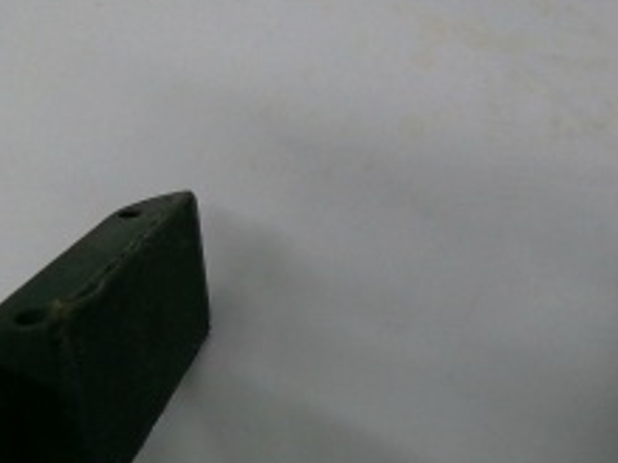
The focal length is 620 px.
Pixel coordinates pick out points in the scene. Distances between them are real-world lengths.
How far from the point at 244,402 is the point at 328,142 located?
0.049 meters

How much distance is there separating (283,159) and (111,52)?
4.5 centimetres

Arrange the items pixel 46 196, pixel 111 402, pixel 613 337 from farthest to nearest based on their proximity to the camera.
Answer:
pixel 46 196 > pixel 613 337 > pixel 111 402

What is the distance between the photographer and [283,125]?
0.120 metres

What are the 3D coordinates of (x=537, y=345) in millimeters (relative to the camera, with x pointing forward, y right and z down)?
(97, 37, 19)

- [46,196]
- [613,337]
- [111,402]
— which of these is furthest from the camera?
[46,196]

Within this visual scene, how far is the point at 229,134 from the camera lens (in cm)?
12.1

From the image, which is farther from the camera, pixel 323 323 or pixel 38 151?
pixel 38 151

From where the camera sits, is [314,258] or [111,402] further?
[314,258]

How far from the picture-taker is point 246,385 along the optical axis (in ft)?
0.331

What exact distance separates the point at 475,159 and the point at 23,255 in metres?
0.082

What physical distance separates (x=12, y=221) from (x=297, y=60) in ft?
0.198

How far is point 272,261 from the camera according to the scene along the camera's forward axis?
4.29 inches

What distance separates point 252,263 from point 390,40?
5.5 cm

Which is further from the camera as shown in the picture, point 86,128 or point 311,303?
point 86,128

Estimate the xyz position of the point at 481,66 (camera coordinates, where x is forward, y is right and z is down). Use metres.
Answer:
(0.120, 0.035, -0.034)

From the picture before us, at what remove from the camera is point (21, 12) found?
14.0 centimetres

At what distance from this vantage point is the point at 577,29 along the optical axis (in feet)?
0.398

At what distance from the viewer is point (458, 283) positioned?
103mm

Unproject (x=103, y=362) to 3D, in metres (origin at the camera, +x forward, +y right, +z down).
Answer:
(0.065, -0.020, 0.013)

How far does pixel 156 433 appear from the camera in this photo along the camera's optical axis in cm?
10.0

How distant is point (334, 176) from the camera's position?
114 millimetres

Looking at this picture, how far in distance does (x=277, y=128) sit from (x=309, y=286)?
0.108ft
